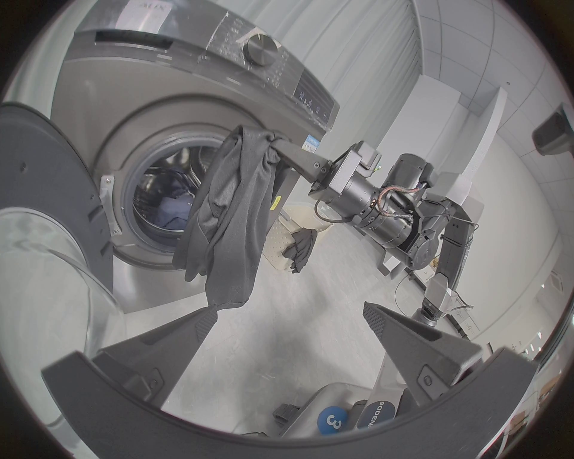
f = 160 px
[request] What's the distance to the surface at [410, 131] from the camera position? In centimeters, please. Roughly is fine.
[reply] About 168 centimeters.
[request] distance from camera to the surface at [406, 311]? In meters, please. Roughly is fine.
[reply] About 1.31 meters.
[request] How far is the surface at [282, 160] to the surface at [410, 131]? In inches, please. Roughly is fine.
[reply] About 108 inches.
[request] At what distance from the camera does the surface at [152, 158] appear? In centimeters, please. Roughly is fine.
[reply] About 19 centimeters.
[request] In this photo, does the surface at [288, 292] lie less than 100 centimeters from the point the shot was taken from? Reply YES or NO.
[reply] YES.
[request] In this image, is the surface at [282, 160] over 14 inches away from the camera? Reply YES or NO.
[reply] NO.
